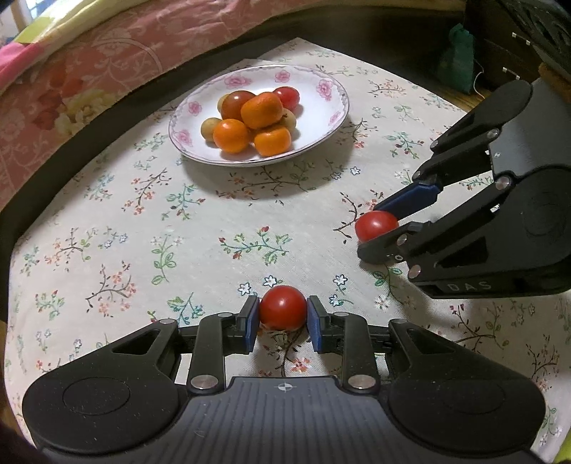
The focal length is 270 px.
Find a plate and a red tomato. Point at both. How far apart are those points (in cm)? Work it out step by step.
Plate: pixel (321, 121), depth ≈ 24.5 cm
Red tomato: pixel (283, 307), depth ≈ 13.6 cm
Difference in the image plane ≈ 15.7 cm
Depth difference = 24.5 - 13.6 = 10.9 cm
Straight-line distance = √(difference in the image plane² + depth difference²) = √(15.7² + 10.9²) = 19.1 cm
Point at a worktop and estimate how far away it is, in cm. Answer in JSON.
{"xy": [107, 250], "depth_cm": 20.5}
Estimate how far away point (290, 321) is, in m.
0.136
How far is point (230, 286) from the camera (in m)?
0.181
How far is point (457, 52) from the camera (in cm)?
67.6
